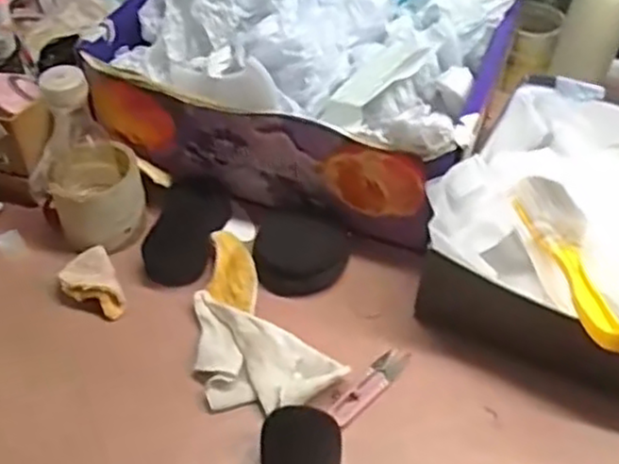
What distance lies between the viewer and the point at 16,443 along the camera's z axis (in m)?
0.60

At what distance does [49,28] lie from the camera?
2.915 ft

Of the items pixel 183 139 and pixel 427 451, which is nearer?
pixel 427 451

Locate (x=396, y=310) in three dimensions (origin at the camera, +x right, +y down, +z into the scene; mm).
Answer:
(82, 74, 689)

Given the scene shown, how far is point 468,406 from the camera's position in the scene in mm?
630

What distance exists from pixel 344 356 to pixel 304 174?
0.18 m

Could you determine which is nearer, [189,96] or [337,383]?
[337,383]

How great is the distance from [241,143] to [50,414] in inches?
12.14

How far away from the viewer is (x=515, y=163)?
77.7 centimetres

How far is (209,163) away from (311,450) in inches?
12.92

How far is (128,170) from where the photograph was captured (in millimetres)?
716

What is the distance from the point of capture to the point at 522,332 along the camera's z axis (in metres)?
0.64

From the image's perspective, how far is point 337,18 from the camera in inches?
30.14

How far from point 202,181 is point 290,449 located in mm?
313

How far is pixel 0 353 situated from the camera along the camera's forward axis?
2.151ft

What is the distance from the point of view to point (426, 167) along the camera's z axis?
25.83 inches

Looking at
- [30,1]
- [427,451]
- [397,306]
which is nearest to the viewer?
[427,451]

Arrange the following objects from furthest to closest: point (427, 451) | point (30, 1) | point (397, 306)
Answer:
point (30, 1), point (397, 306), point (427, 451)

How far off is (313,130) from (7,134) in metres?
0.30

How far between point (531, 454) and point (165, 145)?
0.46 meters

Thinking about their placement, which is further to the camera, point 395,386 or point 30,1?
point 30,1

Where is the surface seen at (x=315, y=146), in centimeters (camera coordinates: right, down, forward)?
(0.6, -8.0, 68.4)

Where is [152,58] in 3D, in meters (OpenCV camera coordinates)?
(-0.161, -0.178, 0.746)
